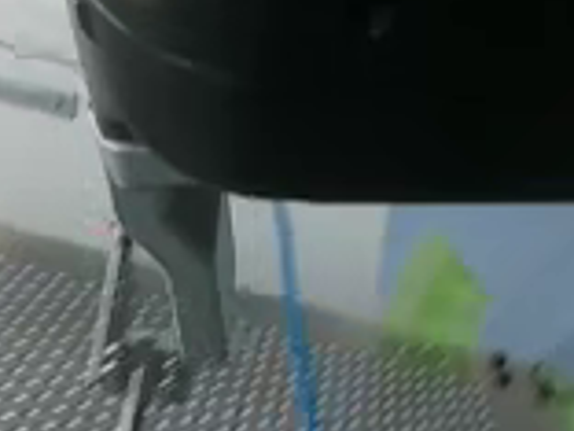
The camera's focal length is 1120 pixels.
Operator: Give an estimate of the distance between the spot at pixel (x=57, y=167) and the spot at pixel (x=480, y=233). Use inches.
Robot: 18.8 inches.
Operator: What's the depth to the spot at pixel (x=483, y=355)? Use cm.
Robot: 77.3 centimetres.
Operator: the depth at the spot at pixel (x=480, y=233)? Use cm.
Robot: 105.3 centimetres.
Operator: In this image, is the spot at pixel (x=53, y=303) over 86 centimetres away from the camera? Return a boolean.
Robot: False
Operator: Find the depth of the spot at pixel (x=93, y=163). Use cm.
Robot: 123.4 centimetres.
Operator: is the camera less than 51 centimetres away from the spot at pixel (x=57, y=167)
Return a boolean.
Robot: False
